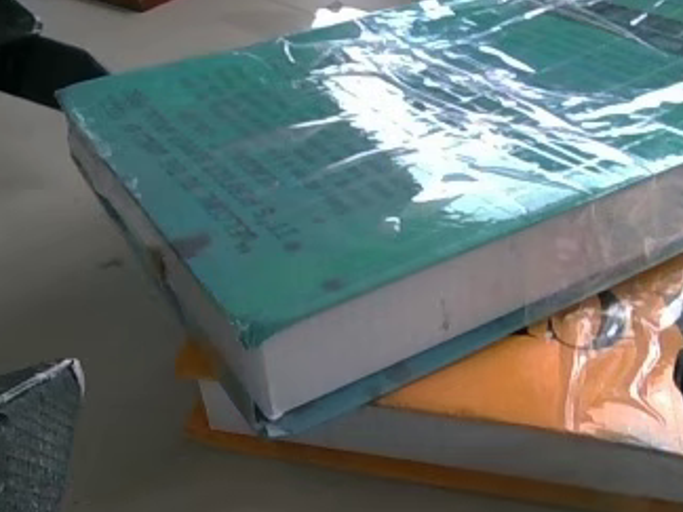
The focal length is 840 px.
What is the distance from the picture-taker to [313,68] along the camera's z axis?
26.0 centimetres

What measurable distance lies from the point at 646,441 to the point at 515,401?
1.11 inches

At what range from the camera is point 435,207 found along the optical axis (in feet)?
0.616

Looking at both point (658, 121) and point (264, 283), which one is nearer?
point (264, 283)

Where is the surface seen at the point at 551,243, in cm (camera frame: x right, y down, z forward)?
(4.7, -0.3, 18.9)

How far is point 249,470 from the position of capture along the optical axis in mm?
196

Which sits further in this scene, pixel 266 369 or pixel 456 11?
pixel 456 11

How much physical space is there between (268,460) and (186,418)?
26 mm

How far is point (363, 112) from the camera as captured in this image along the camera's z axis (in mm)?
232

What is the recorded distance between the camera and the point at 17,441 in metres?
0.081

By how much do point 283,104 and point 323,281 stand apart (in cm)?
8.8

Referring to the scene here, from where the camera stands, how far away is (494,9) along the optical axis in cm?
29.6

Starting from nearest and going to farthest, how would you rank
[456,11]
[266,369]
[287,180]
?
[266,369] → [287,180] → [456,11]

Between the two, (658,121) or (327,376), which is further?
(658,121)

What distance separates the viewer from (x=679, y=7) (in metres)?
0.285

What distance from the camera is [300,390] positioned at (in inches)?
6.74

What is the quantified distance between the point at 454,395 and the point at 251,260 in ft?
0.180

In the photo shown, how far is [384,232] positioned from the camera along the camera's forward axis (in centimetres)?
18.1

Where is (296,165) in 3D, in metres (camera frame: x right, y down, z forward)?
(-0.012, -0.022, 0.209)

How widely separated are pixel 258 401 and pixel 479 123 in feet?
0.323

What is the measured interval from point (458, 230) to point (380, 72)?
0.302ft

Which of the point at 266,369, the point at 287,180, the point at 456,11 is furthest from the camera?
the point at 456,11

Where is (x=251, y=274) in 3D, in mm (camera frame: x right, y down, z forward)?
(-19, 4, 171)
